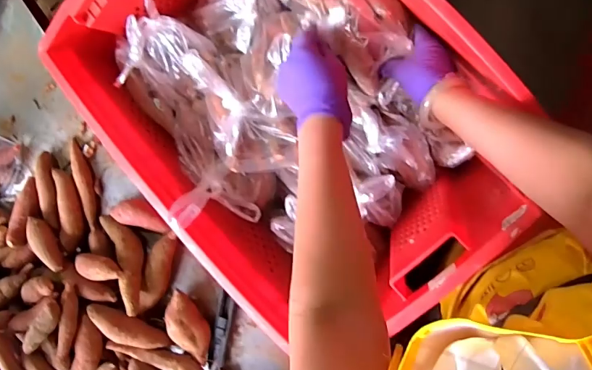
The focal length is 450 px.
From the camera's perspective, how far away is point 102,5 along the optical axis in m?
0.555

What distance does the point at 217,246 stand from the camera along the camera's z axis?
0.583 meters

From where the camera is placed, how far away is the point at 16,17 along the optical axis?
2.096 ft

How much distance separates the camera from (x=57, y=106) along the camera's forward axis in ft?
2.080

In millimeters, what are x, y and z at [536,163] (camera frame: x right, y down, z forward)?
(227, -13, 376)

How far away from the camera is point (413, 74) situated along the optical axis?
0.512 m

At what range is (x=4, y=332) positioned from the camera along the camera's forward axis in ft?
1.846

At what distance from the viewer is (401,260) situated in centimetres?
56.2

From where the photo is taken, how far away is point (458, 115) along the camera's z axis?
1.533 ft

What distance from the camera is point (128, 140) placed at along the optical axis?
0.594 meters
